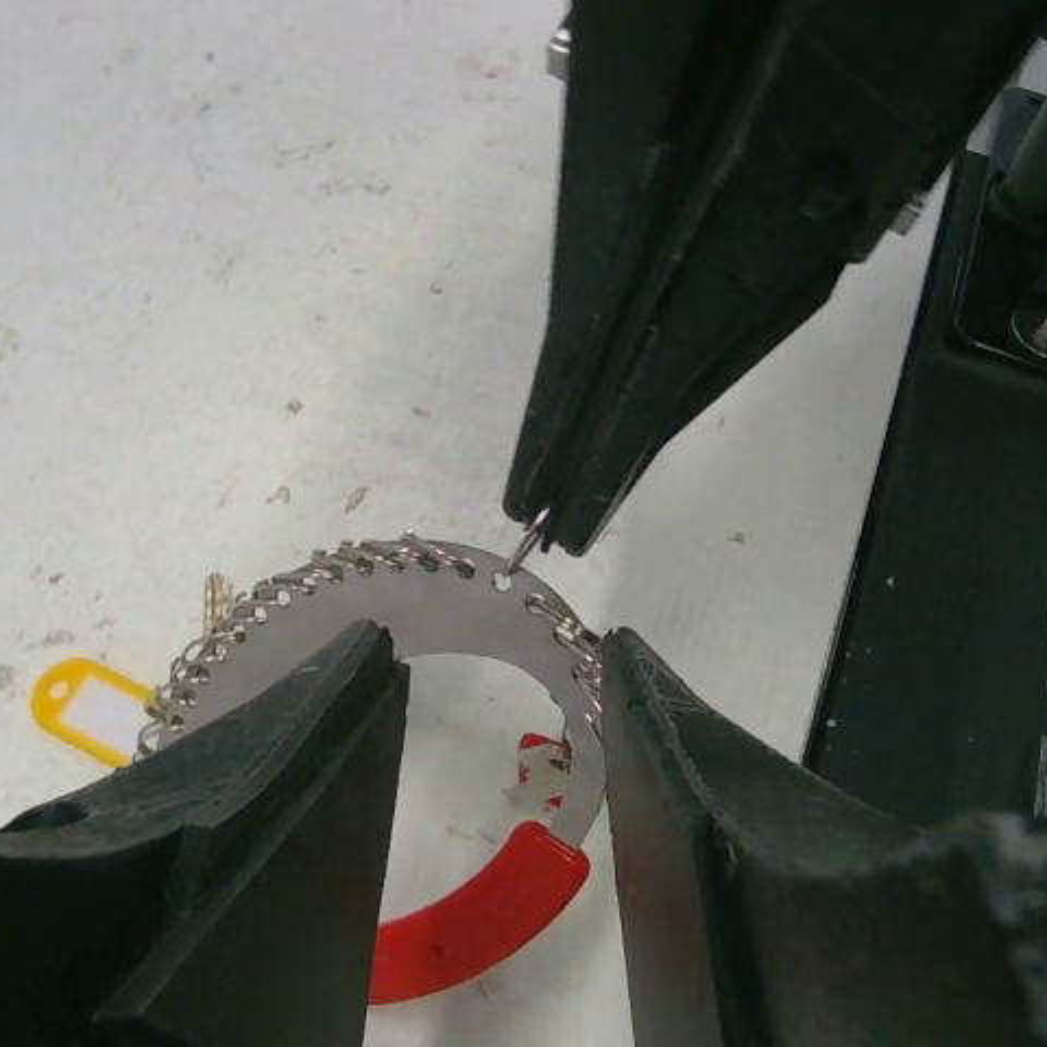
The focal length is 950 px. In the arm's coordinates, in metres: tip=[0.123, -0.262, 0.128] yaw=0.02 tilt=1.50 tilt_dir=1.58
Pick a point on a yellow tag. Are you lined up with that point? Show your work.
Yellow tag: pixel (86, 699)
Where the gripper would land if lowered vertically: (464, 861)
Offset right in the picture ≈ -0.107 m
Offset up in the picture ≈ 0.040 m
Picture right, in the arm's axes = (cos(yaw), sin(yaw)) = (cos(0.02), sin(0.02)) = (1.000, 0.020)
Picture up, in the arm's axes = (-sin(yaw), cos(yaw)) = (-0.020, 1.000)
Move = offset right × picture right + offset up × picture up = -0.107 × (1.000, 0.020) + 0.040 × (-0.020, 1.000) = (-0.108, 0.038) m
Goal = tip + move = (0.123, -0.262) + (-0.108, 0.038) = (0.015, -0.224) m
Length of the move = √((-0.108)² + 0.038²) = 0.114 m
Lined up (within 0.02 m)? 0.114 ≥ 0.02, so no
